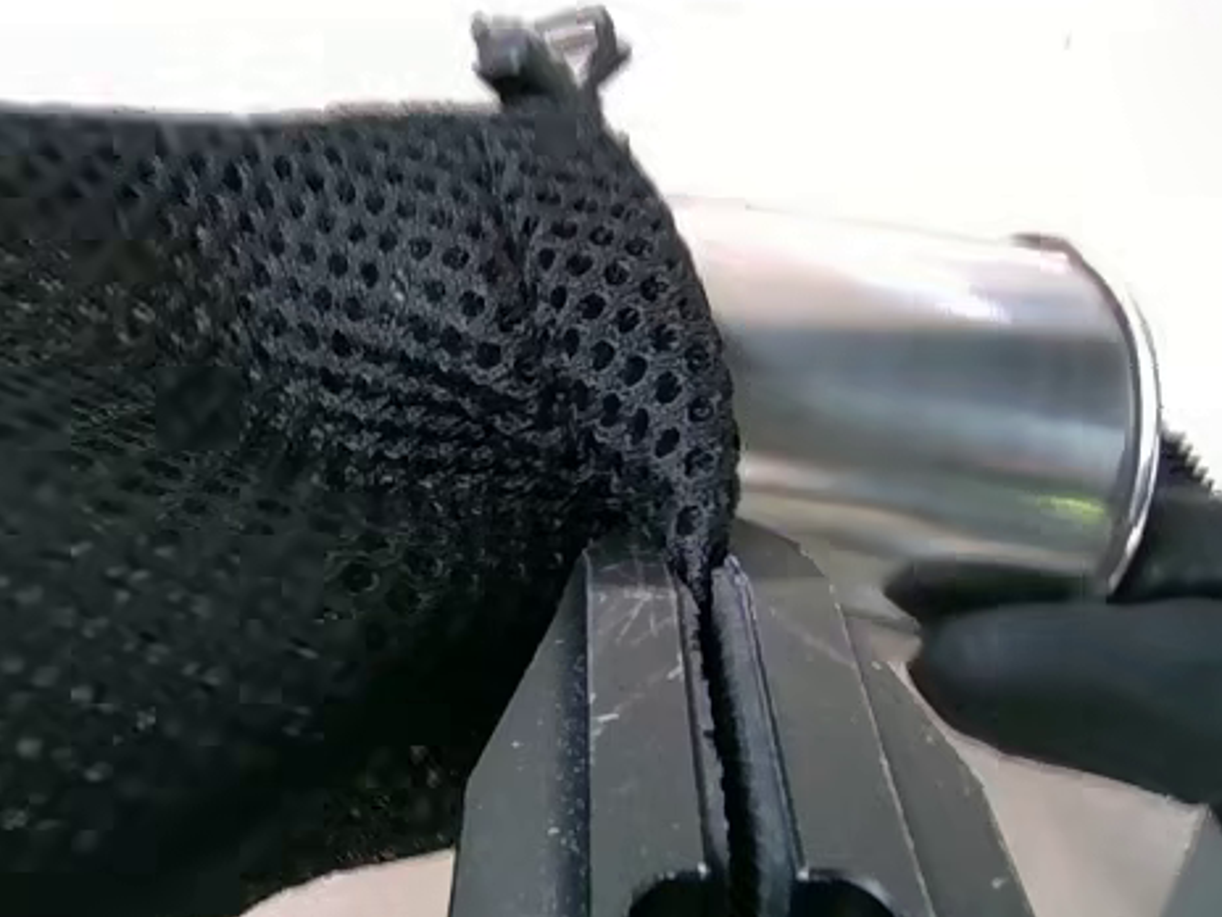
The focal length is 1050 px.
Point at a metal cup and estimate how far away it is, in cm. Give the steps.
Position in the image: (949, 393)
Edges: (881, 619), (926, 236)
Size in pixels = √((926 - 881)² + (619 - 236)²) = 386 px
True size ≈ 4.4 cm
Depth = focal length × true size / size in pixels = 1050 × 4.4 / 386 = 12.0 cm
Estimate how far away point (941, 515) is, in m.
0.11
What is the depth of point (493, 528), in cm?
9.9
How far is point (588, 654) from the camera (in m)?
0.07
